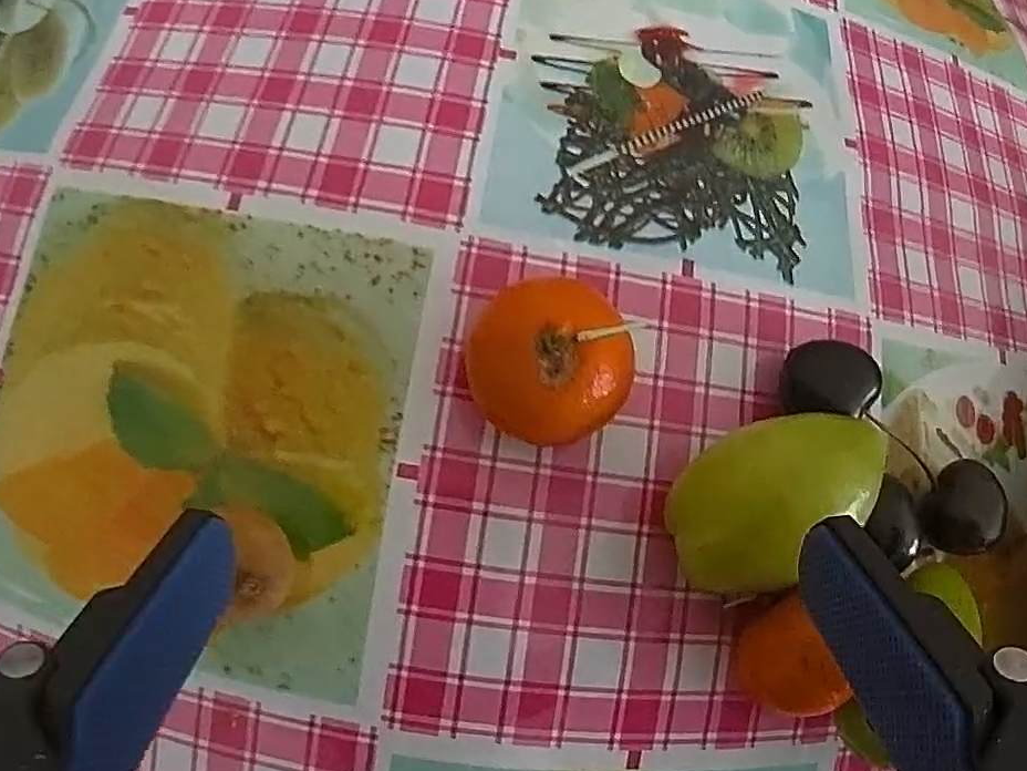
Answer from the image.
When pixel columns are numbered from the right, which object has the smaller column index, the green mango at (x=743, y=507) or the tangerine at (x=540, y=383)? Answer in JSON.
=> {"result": "the green mango"}
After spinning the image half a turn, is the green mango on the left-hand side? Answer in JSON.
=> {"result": "yes"}
